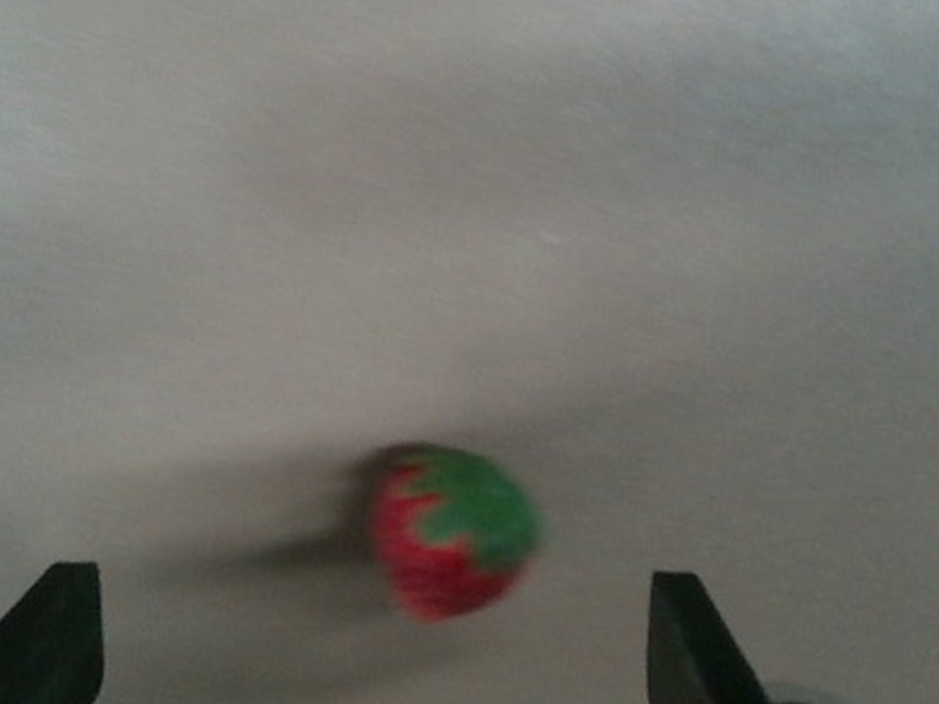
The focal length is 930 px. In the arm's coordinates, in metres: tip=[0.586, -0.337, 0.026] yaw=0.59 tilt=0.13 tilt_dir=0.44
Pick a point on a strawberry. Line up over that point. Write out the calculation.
Strawberry: pixel (452, 532)
Going straight down, the gripper lands at: (366, 555)
Offset right in the image ≈ 0.015 m
Offset up in the image ≈ 0.014 m
Image right, in the arm's axes = (cos(yaw), sin(yaw)) = (cos(0.59), sin(0.59)) = (0.831, 0.556)
Image up, in the arm's axes = (-sin(yaw), cos(yaw)) = (-0.556, 0.831)
Move = offset right × image right + offset up × image up = 0.015 × (0.831, 0.556) + 0.014 × (-0.556, 0.831) = (0.005, 0.020) m
Goal = tip + move = (0.586, -0.337) + (0.005, 0.020) = (0.591, -0.317) m
Length of the move = √(0.005² + 0.020²) = 0.021 m
Lined up before moving (within 0.02 m)? 0.021 ≥ 0.02, so no
